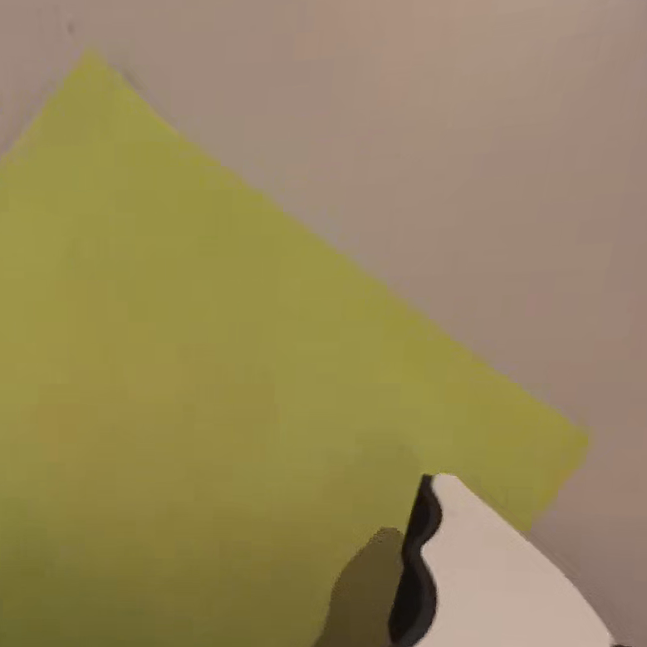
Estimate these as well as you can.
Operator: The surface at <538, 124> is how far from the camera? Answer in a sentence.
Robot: The surface at <538, 124> appears at a camera distance of 21.1 cm.
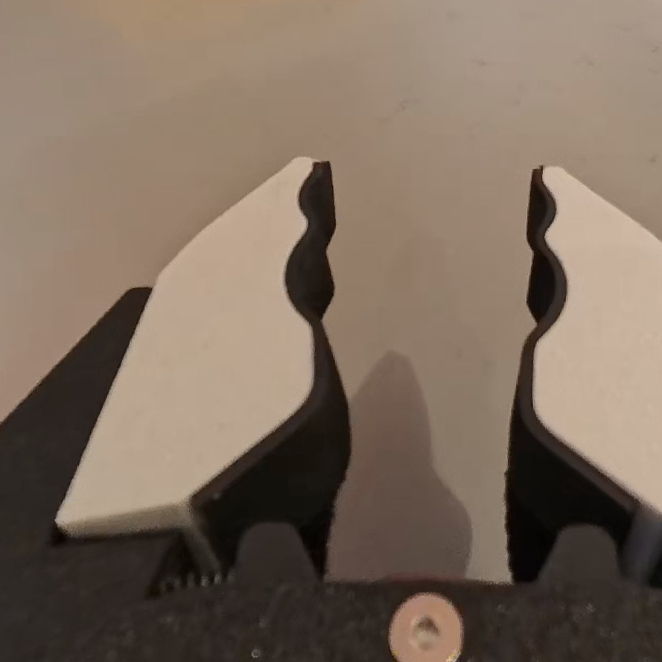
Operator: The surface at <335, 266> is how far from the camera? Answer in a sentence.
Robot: The surface at <335, 266> appears at a camera distance of 22.3 cm.
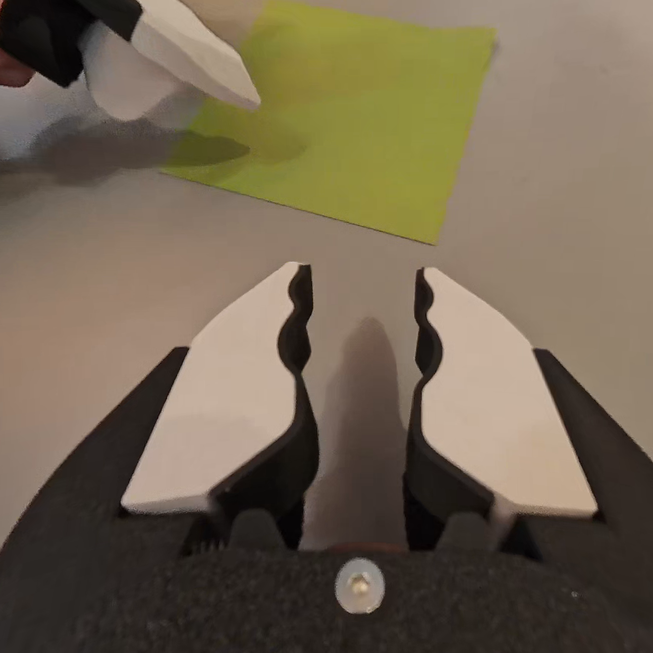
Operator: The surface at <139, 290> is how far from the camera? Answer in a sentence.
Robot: The surface at <139, 290> appears at a camera distance of 20.2 cm.
